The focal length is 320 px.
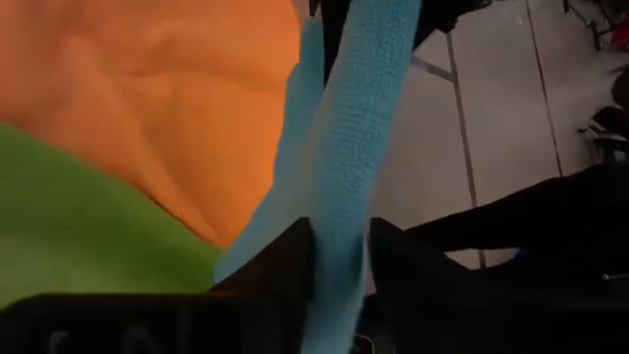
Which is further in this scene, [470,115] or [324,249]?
[470,115]

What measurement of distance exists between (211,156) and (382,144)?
17.6 cm

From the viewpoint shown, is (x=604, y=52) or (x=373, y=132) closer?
(x=373, y=132)

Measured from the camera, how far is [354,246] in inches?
3.94

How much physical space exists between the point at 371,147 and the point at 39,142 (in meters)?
0.199

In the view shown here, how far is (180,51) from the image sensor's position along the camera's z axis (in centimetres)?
24.9

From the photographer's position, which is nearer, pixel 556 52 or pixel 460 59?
pixel 460 59

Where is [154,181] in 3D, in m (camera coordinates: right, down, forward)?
(-0.110, 0.001, 0.215)

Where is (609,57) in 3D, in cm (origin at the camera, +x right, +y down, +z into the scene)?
(384.3, -160.7, 413.6)

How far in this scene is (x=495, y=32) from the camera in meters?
2.627

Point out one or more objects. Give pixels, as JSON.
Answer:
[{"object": "blue band", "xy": [339, 177]}]

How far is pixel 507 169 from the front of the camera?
2350mm

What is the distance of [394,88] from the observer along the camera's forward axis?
109 millimetres

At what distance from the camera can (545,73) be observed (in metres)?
3.042

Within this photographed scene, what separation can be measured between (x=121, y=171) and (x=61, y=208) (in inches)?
1.58

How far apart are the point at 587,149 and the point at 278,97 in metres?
4.209

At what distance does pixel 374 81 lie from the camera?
106 millimetres

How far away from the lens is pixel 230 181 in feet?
0.841
